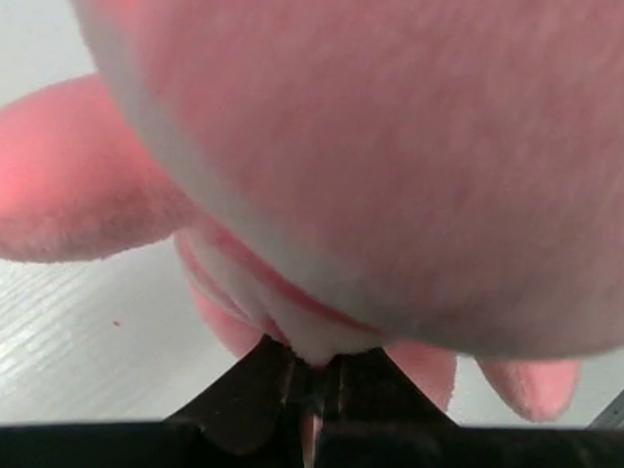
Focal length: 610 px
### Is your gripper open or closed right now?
Mostly closed

### If I'm looking through this camera, how far away is pixel [590, 225]? Answer in cm. Just the number.
6

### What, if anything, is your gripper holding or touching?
It is gripping a pink and white plush toy.

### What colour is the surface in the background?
White or light grey

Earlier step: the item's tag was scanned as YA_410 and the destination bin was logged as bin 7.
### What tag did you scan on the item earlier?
The item's tag was scanned as YA_410.

